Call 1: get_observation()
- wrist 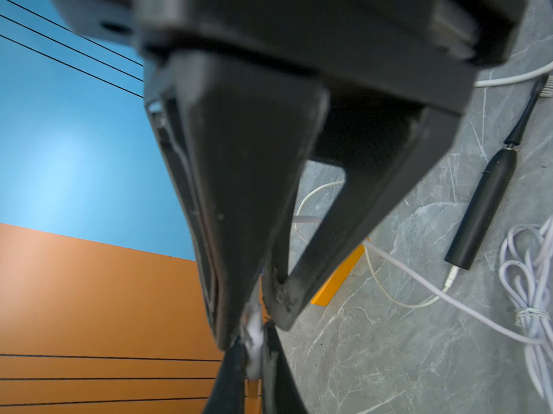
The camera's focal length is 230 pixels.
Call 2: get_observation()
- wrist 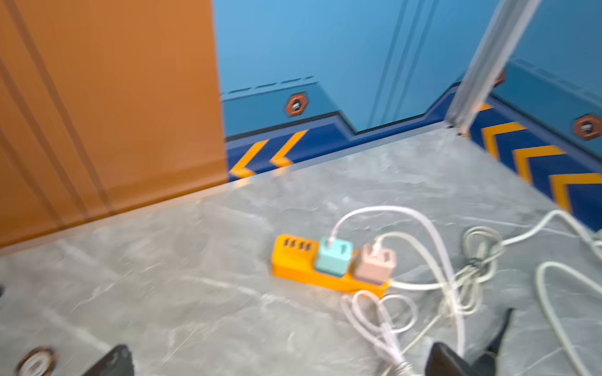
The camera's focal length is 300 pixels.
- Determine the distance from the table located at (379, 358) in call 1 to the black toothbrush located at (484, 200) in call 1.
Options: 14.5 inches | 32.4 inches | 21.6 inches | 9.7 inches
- 9.7 inches
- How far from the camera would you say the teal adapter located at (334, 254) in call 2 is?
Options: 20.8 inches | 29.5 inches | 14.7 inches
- 14.7 inches
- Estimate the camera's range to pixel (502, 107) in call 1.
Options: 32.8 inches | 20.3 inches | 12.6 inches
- 12.6 inches
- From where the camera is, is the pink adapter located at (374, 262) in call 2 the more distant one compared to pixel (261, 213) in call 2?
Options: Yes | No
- No
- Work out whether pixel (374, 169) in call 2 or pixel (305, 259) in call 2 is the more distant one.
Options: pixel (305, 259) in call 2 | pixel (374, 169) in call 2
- pixel (374, 169) in call 2
